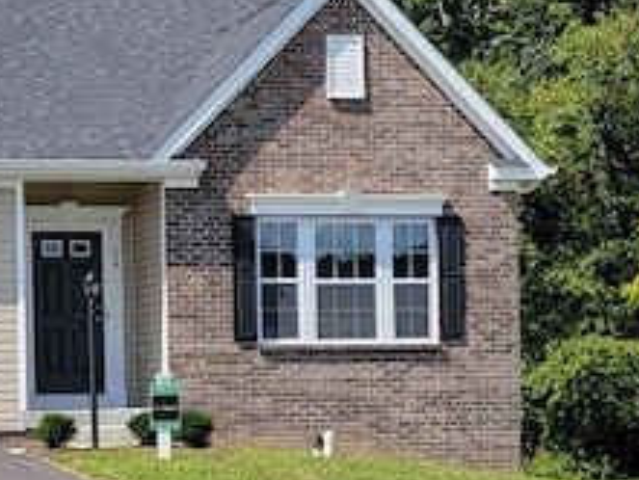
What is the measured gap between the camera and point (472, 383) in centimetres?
2118

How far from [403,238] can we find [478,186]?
1168mm

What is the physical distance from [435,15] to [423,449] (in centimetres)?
1902

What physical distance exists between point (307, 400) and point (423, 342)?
5.38ft

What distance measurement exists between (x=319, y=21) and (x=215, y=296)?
3499 millimetres

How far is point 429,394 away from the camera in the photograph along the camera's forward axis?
2094 cm

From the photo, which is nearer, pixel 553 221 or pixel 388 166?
pixel 388 166

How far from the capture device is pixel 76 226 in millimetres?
20946

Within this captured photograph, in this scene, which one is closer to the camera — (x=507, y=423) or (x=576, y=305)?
(x=507, y=423)

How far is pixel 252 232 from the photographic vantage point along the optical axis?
795 inches

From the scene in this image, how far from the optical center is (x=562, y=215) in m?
35.2

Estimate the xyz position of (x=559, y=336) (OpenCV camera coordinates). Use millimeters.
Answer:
(4709, 1927, 35072)

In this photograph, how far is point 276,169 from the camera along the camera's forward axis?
2043 centimetres

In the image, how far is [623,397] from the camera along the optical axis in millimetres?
33348

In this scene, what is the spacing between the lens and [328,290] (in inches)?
813

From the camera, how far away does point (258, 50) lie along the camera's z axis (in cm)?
2029

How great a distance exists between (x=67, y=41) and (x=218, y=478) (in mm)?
8502

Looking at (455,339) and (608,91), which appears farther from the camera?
(608,91)

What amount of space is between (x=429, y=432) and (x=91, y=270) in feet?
14.8

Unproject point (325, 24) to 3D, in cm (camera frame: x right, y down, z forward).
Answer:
(6, -254, 2075)

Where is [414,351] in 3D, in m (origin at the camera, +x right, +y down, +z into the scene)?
(1.12, 1.33, 20.89)
